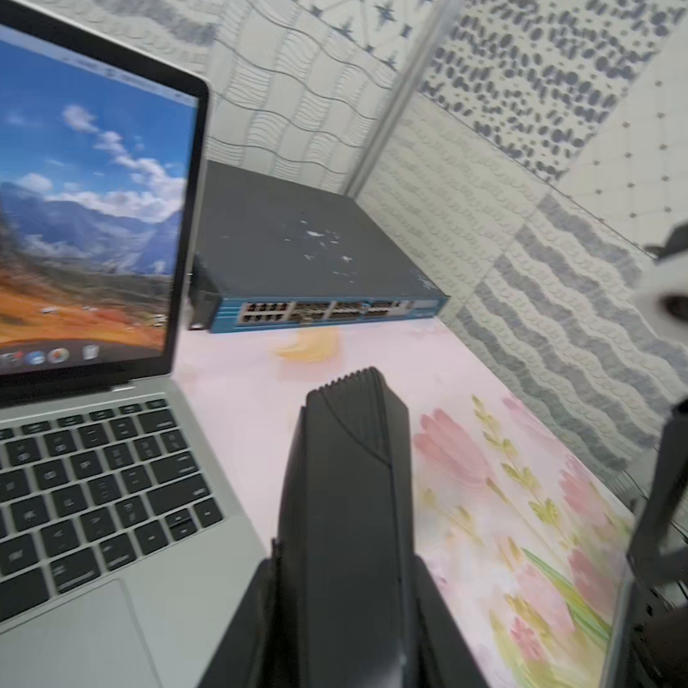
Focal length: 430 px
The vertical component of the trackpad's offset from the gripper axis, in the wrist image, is 129 millimeters down.
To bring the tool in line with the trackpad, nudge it left.
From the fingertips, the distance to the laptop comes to 215 millimeters.
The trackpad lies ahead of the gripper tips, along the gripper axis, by 49 millimeters.
